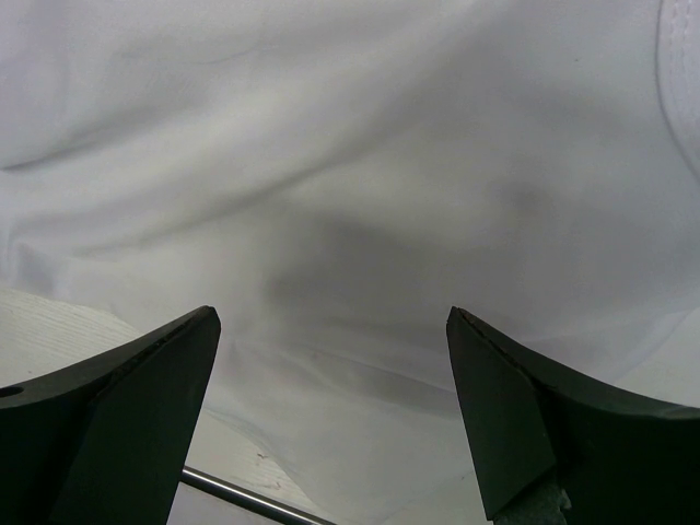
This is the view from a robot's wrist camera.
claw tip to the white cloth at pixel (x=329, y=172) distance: 5.3 cm
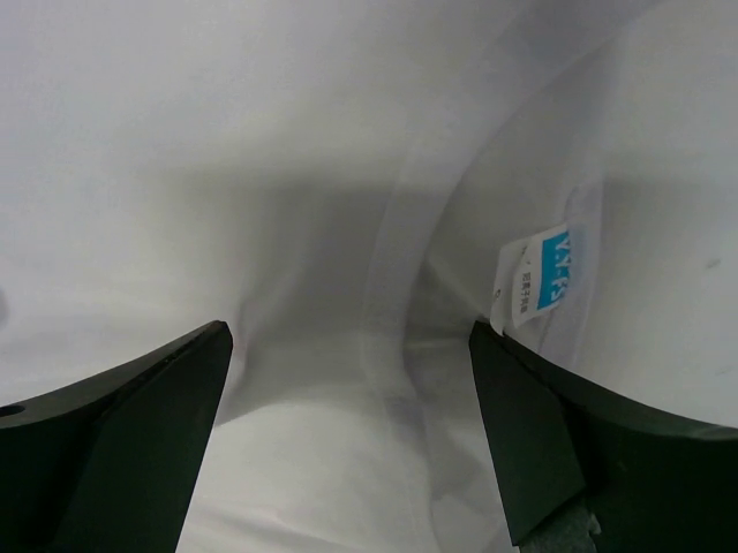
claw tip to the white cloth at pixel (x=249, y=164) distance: 6.1 cm
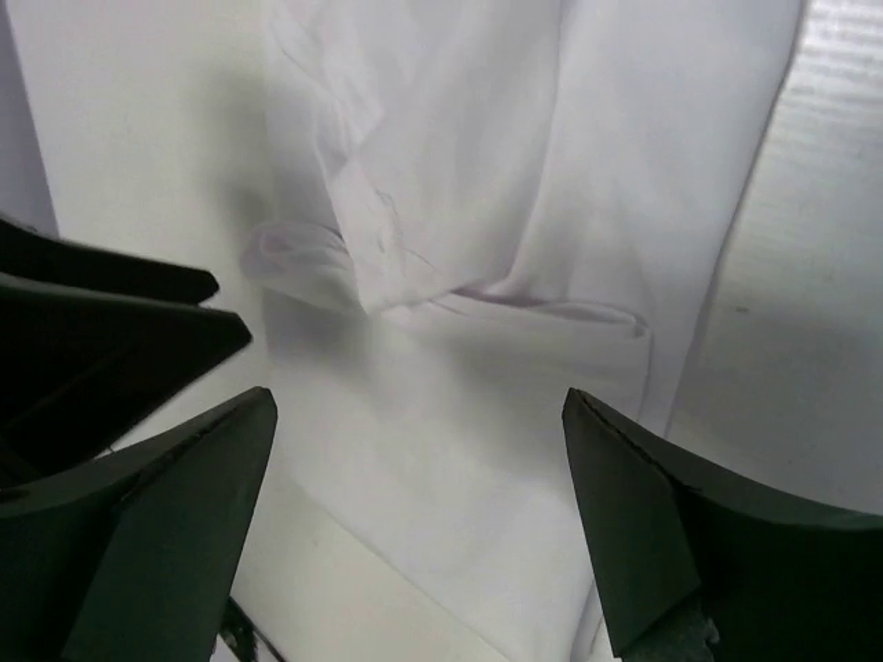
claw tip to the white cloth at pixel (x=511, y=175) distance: 9.5 cm
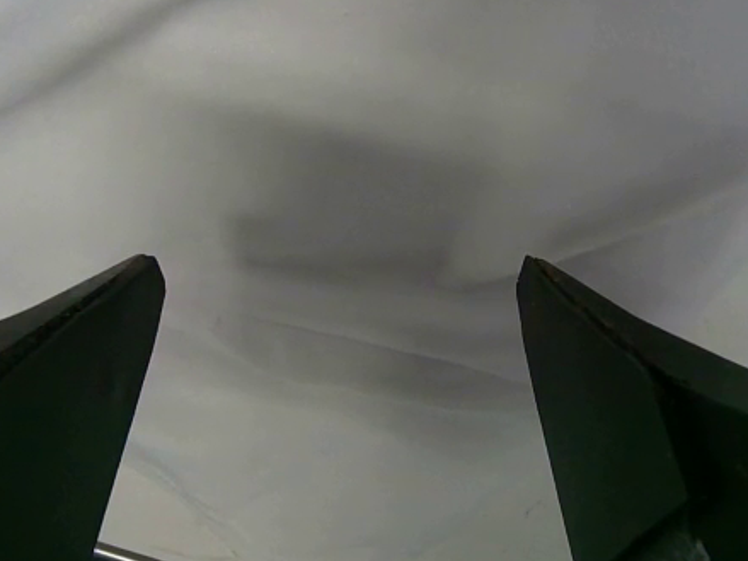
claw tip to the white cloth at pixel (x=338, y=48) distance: 5.1 cm
